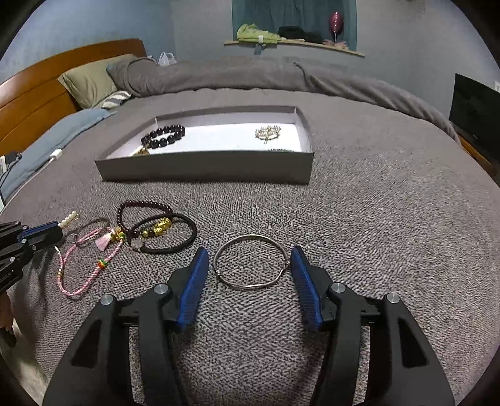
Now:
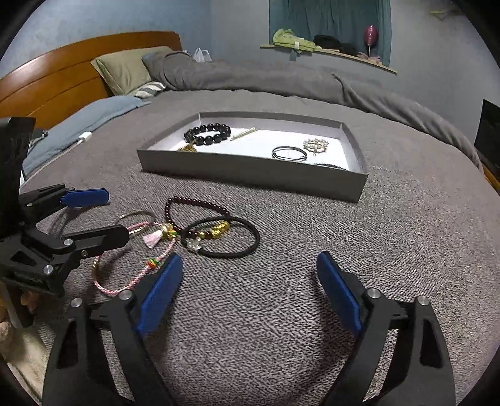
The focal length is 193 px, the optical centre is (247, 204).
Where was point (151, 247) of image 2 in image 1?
[102, 249]
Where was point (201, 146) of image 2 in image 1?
[155, 149]
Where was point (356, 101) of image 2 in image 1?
[318, 86]
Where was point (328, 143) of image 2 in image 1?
[280, 128]
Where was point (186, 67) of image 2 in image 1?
[149, 73]
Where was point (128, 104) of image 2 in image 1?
[95, 117]
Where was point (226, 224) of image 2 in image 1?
[167, 221]
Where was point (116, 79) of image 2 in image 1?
[82, 93]
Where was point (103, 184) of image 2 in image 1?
[68, 198]
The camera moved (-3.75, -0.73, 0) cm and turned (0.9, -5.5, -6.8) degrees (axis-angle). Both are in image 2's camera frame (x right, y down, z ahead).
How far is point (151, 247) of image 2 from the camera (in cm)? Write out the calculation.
Same point in image 1: (102, 249)
Lens distortion: too large to triangulate
Depth by eye ~ 13.6 cm
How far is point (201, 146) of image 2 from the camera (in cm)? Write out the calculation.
Same point in image 1: (155, 149)
Lens distortion: too large to triangulate
Depth by eye ~ 30.8 cm
